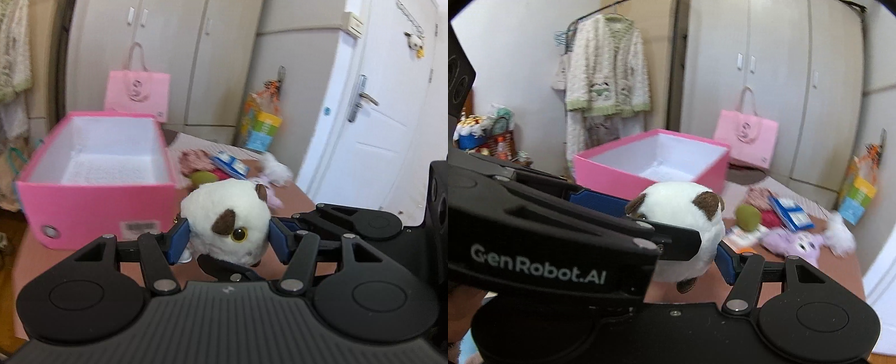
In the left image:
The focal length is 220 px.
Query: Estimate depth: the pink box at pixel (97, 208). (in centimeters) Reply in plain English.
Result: The estimated depth of the pink box at pixel (97, 208) from the camera is 21.7 centimeters.
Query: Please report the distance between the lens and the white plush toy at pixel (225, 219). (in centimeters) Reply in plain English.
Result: The z-distance from the camera to the white plush toy at pixel (225, 219) is 13.7 centimeters.
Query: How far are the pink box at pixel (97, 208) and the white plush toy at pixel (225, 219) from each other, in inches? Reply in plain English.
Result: In the real scene, the pink box at pixel (97, 208) and the white plush toy at pixel (225, 219) are separated by 6.6 inches, point to point.
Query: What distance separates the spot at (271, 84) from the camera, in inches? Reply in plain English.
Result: The camera is separated from the spot at (271, 84) by 37.5 inches.
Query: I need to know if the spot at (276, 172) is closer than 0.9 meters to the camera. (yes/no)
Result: yes
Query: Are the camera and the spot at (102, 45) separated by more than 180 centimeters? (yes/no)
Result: no
